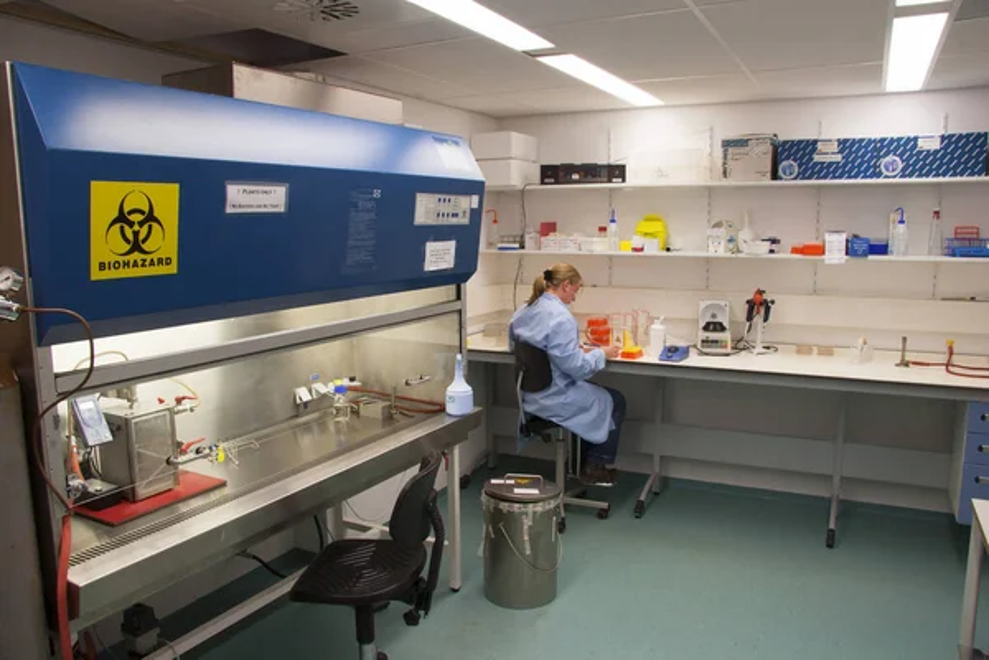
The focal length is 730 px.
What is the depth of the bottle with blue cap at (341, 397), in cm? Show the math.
Opposite edges: (340, 379), (342, 420)
Real span ≈ 15.8 cm
Span in pixels = √((342 − 340)² + (420 − 379)²) = 41 px
Distance = focal length × real span / span in pixels = 730 × 15.8 / 41 = 281.3 cm
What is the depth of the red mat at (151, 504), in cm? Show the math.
Opposite edges: (87, 519), (213, 477)
Real span ≈ 34.6 cm
Span in pixels = √((213 − 87)² + (519 − 477)²) = 133 px
Distance = focal length × real span / span in pixels = 730 × 34.6 / 133 = 189.9 cm
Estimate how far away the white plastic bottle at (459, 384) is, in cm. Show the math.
Opposite edges: (459, 353), (459, 416)
Real span ≈ 24.2 cm
Span in pixels = 416 − 353 = 63 px
Distance = focal length × real span / span in pixels = 730 × 24.2 / 63 = 280.4 cm
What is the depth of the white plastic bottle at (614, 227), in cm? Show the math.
Opposite edges: (612, 208), (615, 251)
Real span ≈ 25.0 cm
Span in pixels = √((615 − 612)² + (251 − 208)²) = 43 px
Distance = focal length × real span / span in pixels = 730 × 25.0 / 43 = 424.4 cm
